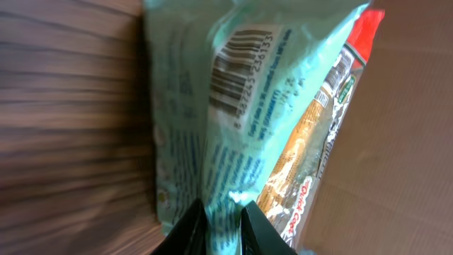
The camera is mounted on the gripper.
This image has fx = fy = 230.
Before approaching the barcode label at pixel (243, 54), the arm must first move 0.3 inches right and 2.4 inches up.
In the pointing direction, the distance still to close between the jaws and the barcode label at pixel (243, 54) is 0.5 inches.
